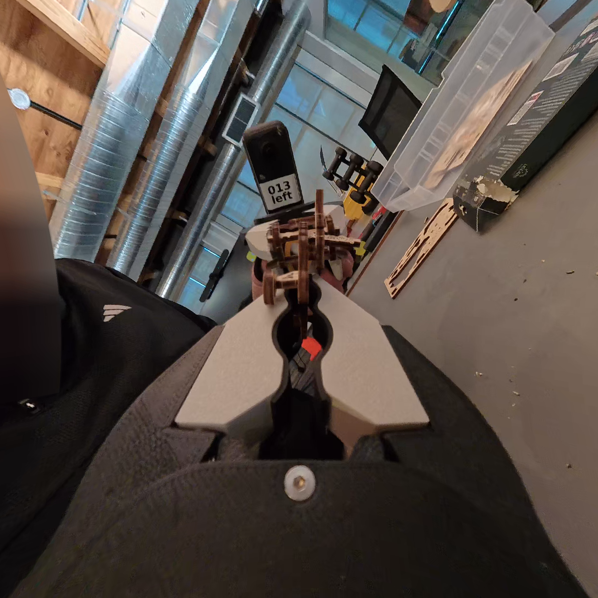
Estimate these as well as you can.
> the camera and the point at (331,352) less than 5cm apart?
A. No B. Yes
A
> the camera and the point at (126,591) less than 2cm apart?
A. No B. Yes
A
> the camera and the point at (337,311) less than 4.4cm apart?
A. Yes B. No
B
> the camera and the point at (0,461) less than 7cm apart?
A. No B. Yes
A
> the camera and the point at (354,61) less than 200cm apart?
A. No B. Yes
A
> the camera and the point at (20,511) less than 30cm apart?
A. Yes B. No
A
